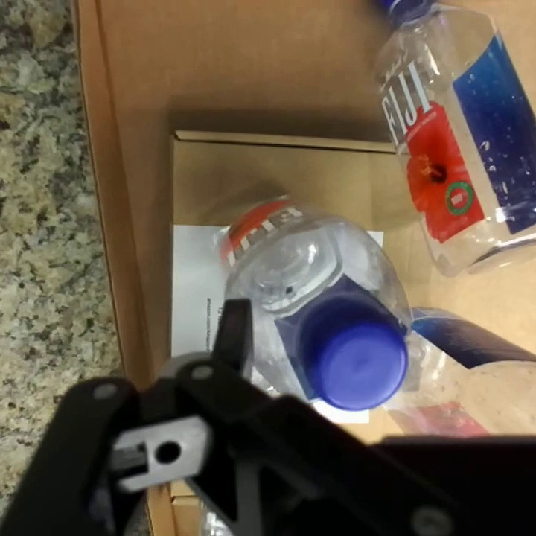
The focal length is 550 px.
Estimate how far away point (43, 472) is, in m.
0.087
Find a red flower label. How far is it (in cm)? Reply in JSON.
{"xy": [438, 176], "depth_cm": 27.0}
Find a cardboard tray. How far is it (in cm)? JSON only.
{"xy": [246, 65], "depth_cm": 32.8}
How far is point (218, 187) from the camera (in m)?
0.313
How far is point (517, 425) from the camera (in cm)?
21.6
